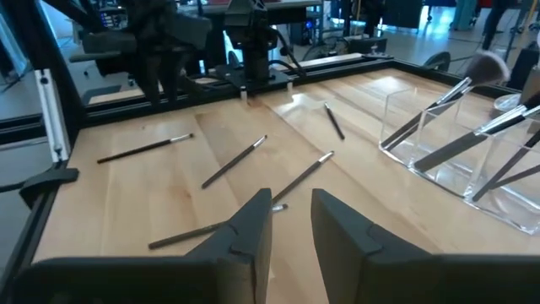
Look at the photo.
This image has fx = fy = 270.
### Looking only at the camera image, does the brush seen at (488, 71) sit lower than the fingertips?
no

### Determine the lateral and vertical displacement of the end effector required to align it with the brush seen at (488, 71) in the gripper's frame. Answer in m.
0.226 meters to the right and 0.036 meters up

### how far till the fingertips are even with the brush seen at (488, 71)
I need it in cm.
~20.9 centimeters

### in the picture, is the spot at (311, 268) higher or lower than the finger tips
lower

